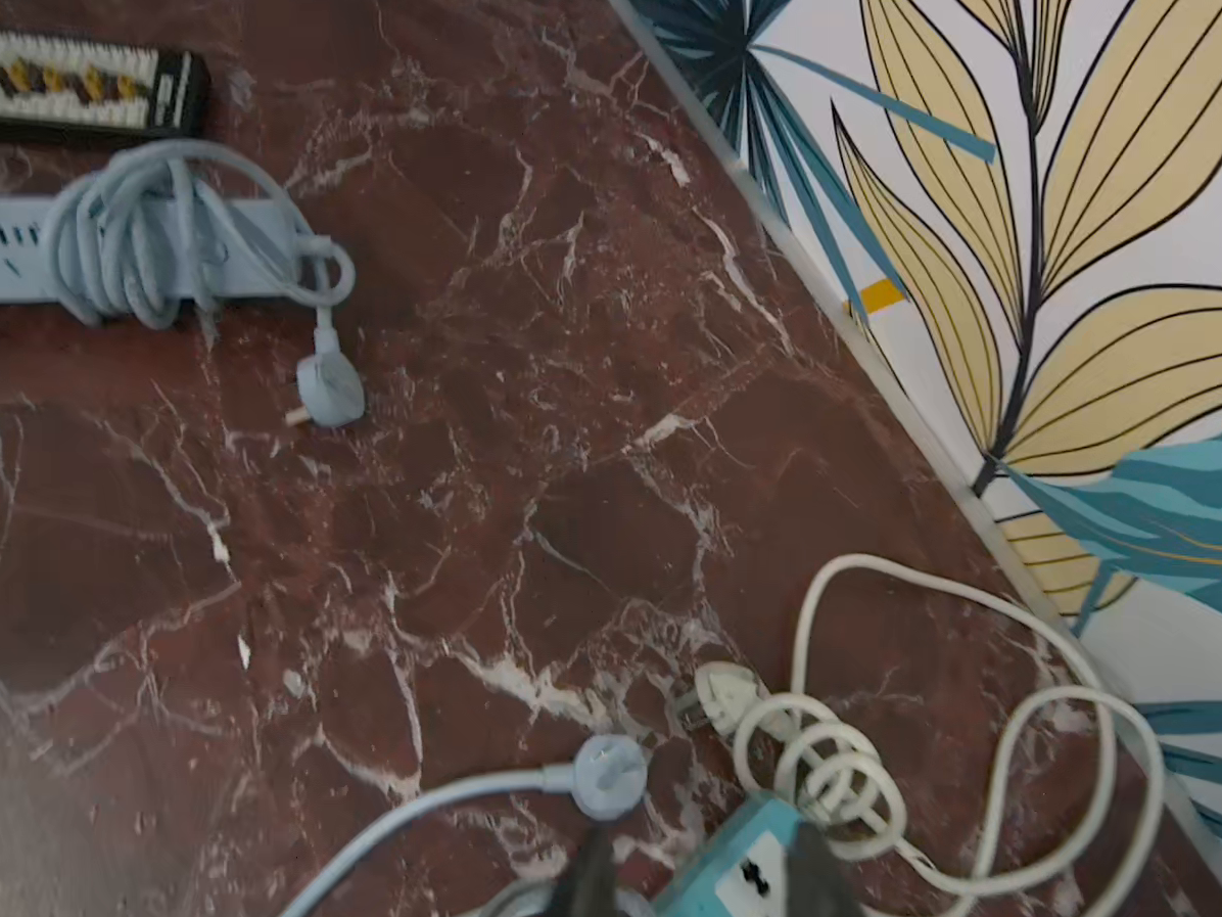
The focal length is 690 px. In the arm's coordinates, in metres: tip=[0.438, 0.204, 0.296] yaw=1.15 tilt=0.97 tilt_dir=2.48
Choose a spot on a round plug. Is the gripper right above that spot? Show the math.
Round plug: at (607, 773)
Where the gripper would land: (508, 844)
Offset right in the picture ≈ 0.041 m
Offset up in the picture ≈ 0.029 m
Picture right, in the arm's axes = (cos(yaw), sin(yaw)) = (cos(1.15), sin(1.15)) = (0.408, 0.913)
Picture up, in the arm's axes = (-sin(yaw), cos(yaw)) = (-0.913, 0.408)
Move = offset right * picture right + offset up * picture up = 0.041 * (0.408, 0.913) + 0.029 * (-0.913, 0.408) = (-0.010, 0.049) m
New position = tip + move = (0.438, 0.204) + (-0.010, 0.049) = (0.428, 0.253) m
Distance to move = sqrt((-0.010)^2 + 0.049^2) = 0.050 m
Lined up (within 0.02 m)? 0.050 >= 0.02, so no
